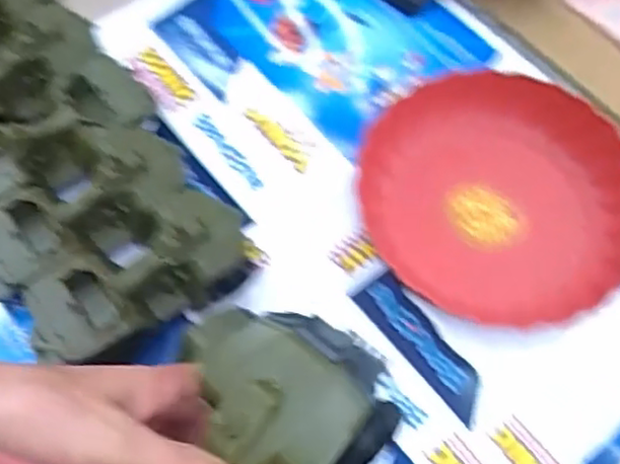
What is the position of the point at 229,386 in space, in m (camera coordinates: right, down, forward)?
(-0.037, 0.071, 0.306)

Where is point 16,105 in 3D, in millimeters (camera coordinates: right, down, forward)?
(-270, -115, 627)

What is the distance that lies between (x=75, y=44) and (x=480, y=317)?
0.42m

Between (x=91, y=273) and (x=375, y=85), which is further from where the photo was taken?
(x=375, y=85)

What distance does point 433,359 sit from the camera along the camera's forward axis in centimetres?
57.1

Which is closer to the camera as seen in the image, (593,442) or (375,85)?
(593,442)

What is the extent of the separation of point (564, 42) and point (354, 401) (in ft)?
1.82

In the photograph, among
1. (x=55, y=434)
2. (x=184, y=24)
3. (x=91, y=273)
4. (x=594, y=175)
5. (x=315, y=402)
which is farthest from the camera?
(x=184, y=24)

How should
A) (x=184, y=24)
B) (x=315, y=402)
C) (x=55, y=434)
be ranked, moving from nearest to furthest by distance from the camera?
(x=55, y=434) < (x=315, y=402) < (x=184, y=24)

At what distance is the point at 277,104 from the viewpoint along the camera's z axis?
2.204 feet

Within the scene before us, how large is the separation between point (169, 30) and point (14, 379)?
1.668 feet

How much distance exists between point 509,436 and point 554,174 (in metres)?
0.24

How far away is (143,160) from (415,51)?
1.030 feet

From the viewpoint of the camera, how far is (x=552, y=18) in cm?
73.6

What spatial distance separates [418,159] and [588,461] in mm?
293

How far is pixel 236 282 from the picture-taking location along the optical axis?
0.57 m

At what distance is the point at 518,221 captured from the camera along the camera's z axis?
63.9 cm

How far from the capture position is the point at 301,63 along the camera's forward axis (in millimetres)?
717

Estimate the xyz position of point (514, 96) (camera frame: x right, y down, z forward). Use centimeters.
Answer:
(18.2, -11.9, 64.9)

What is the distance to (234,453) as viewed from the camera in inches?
11.42

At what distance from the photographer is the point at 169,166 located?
54.9 cm

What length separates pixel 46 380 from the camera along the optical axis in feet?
0.91

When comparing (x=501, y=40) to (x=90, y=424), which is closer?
(x=90, y=424)
